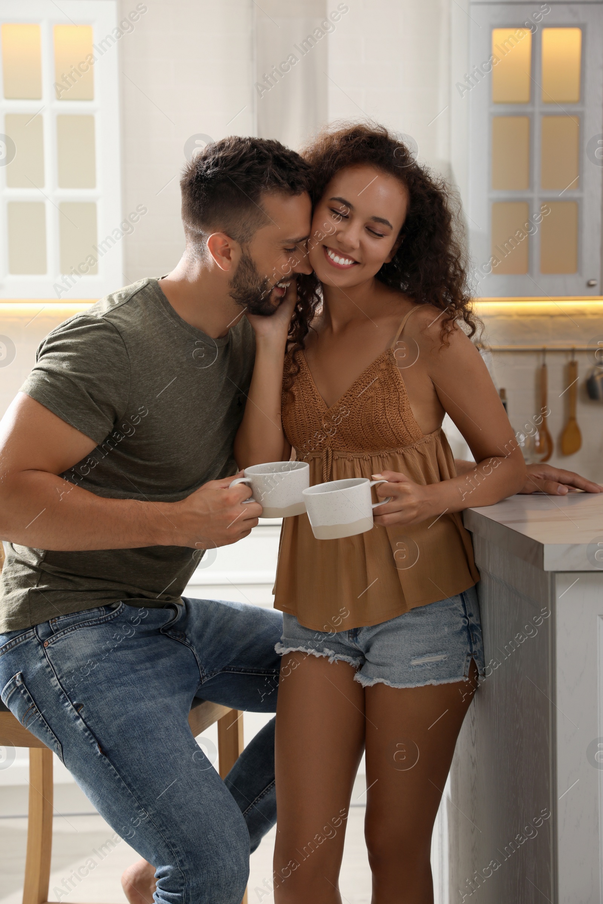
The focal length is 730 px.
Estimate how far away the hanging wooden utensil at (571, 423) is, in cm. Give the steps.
Opposite edges: (571, 359), (570, 455)
Real span ≈ 36.5 cm
Apparent span = √((571 - 570)² + (455 - 359)²) = 96 px
Distance from the camera = focal length · real span / apparent span = 730 · 36.5 / 96 = 277.6 cm
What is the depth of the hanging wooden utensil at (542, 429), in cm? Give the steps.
Opposite edges: (544, 361), (543, 462)
Real span ≈ 38.5 cm
Apparent span = √((544 - 543)² + (462 - 361)²) = 101 px
Distance from the camera = focal length · real span / apparent span = 730 · 38.5 / 101 = 278.3 cm
